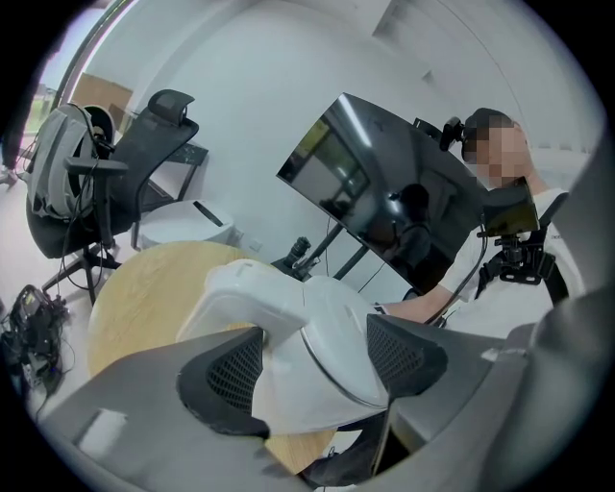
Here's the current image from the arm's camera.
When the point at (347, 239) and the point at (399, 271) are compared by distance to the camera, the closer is the point at (399, 271).
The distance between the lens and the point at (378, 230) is 688 millimetres.
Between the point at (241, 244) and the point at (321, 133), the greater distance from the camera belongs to the point at (241, 244).
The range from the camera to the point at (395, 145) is 594 millimetres.
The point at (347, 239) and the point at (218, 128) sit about 1310 millimetres from each other.
